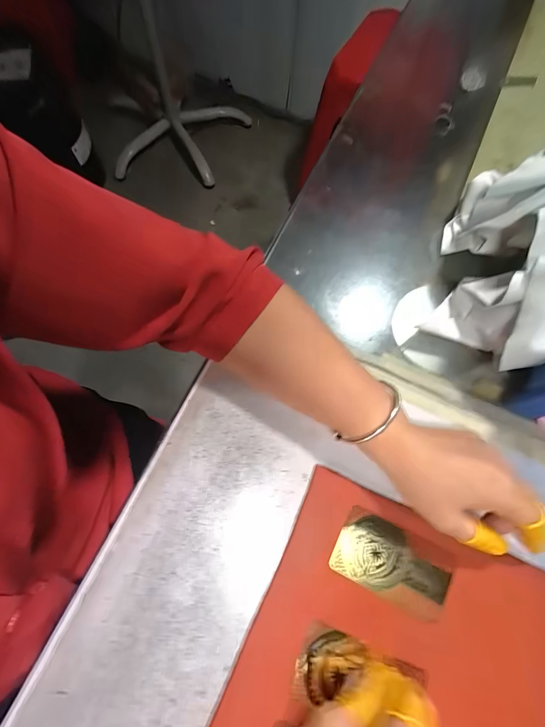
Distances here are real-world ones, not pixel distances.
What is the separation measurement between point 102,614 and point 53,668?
4.3cm

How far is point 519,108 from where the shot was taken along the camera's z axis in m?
0.41

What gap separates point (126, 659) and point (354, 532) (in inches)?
7.31

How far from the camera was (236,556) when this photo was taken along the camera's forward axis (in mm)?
256

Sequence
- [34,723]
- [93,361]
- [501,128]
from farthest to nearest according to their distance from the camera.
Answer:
[93,361]
[501,128]
[34,723]

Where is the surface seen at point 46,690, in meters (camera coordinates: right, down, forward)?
(-0.156, 0.225, 0.230)

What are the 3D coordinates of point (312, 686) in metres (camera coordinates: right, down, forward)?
(0.027, 0.222, 0.229)

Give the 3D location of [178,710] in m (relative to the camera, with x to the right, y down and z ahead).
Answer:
(-0.065, 0.239, 0.230)

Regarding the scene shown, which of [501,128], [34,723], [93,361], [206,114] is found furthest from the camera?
[206,114]

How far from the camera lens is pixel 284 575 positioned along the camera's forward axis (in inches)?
9.88

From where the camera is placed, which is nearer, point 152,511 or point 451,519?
point 451,519

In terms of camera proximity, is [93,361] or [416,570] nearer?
[416,570]

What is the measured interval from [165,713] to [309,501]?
0.17 meters

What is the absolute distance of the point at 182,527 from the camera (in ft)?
0.86

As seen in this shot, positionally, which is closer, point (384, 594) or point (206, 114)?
point (384, 594)

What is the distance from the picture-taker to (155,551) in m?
0.26

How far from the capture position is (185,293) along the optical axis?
230 mm

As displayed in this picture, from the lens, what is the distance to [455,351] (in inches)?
12.56

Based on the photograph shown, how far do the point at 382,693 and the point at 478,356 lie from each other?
27.1cm

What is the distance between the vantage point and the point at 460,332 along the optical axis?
31.7 cm

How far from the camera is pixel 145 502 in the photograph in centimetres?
26.5

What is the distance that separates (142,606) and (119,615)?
0.055 feet

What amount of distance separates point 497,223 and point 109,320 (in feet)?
1.04
